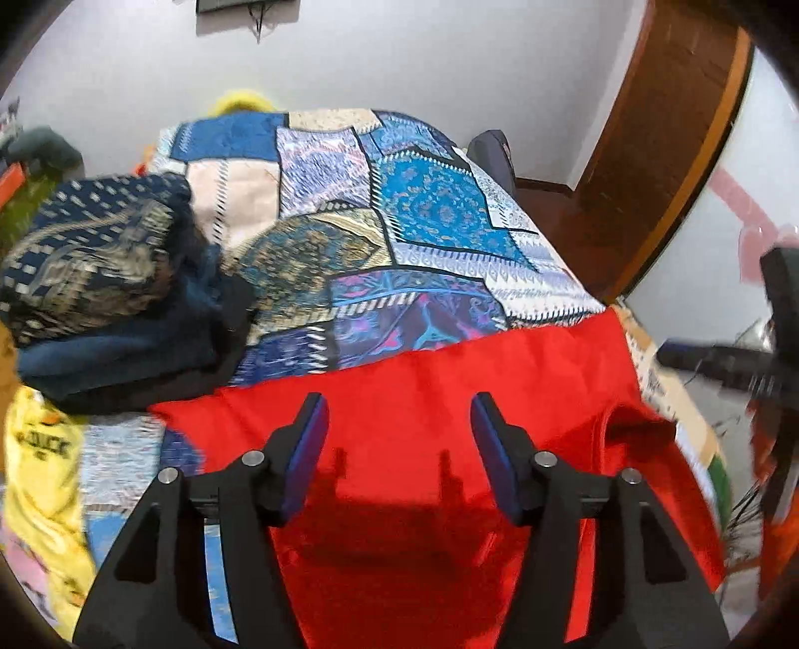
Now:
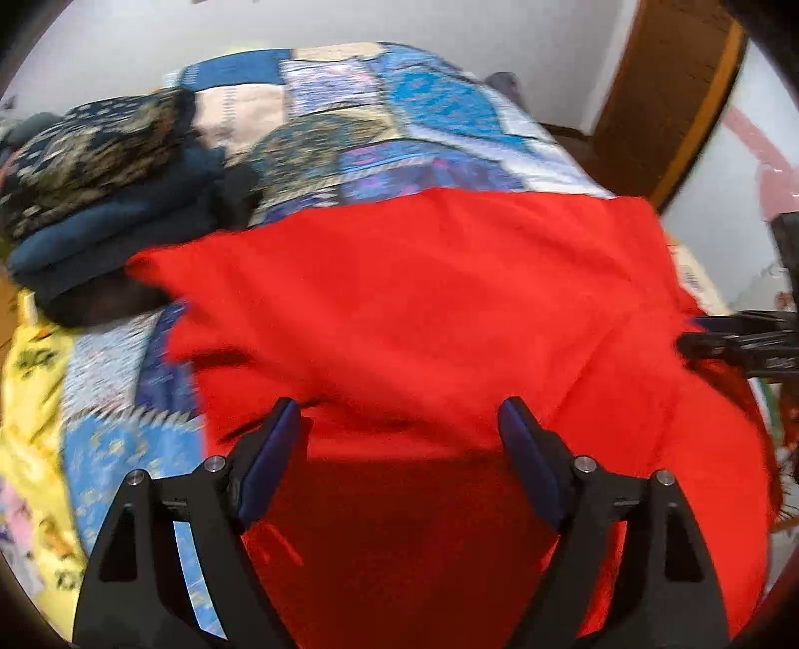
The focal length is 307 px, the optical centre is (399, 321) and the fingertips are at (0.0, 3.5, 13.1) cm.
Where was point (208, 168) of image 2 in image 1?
[207, 306]
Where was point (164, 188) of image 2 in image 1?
[165, 326]
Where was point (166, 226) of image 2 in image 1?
[170, 355]
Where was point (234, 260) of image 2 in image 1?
[236, 417]
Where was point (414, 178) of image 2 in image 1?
[401, 317]
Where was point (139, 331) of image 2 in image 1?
[148, 434]
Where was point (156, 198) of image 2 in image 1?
[158, 337]
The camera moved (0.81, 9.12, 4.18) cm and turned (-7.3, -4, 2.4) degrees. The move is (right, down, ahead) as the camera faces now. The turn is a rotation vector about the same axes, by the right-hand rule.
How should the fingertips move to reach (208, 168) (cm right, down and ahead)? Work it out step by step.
Same point in image 1: (207, 306)
Lens distortion: too large to triangulate
Depth by eye ≈ 19.3 cm
Right of the camera ≈ -15.7 cm
Down from the camera ≈ -12.5 cm
Offset = (right, down, depth) − fingertips = (-15.7, -12.5, 19.3) − (0.0, 3.5, 13.1) = (-15.7, -16.0, 6.2) cm
Would the fingertips close on that exact spot? no
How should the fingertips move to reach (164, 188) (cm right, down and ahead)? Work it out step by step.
Same point in image 1: (165, 326)
Lens distortion: too large to triangulate
Depth by eye ≈ 17.4 cm
Right of the camera ≈ -18.9 cm
Down from the camera ≈ -10.7 cm
Offset = (right, down, depth) − fingertips = (-18.9, -10.7, 17.4) − (0.0, 3.5, 13.1) = (-18.9, -14.2, 4.3) cm
Would the fingertips close on that exact spot? no
